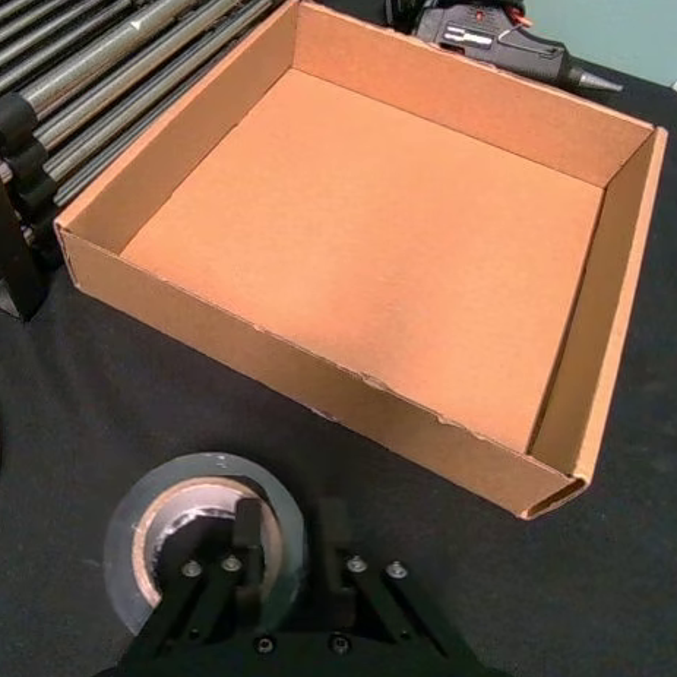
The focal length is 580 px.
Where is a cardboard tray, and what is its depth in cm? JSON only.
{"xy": [391, 227], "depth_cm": 27.5}
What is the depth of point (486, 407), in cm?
22.6
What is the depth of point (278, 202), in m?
0.28
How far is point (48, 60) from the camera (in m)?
0.31
